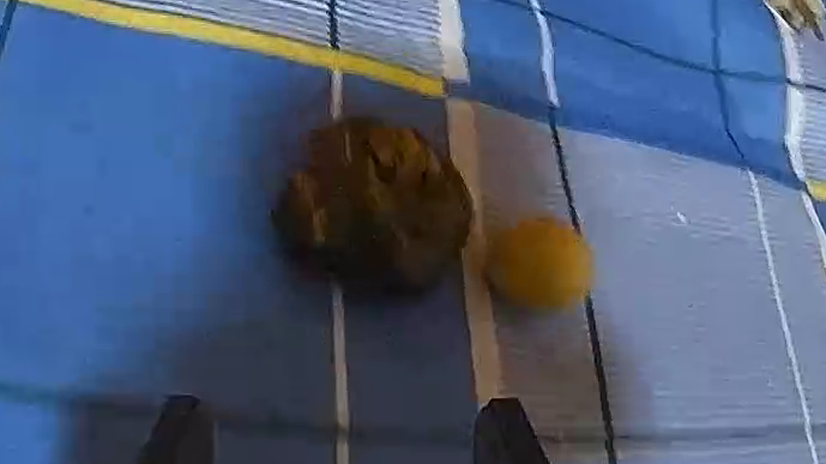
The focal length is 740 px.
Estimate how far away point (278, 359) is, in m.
0.17
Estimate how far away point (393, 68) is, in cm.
21.9
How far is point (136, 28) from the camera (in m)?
0.19
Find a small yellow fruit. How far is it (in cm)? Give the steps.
Position in the image: (541, 258)
Edge pixels: (487, 263), (592, 263)
Span in pixels = 592 - 487 = 105 px
Real span ~ 2.8 cm
Depth = focal length * real span / span in pixels = 740 * 2.8 / 105 = 19.7 cm
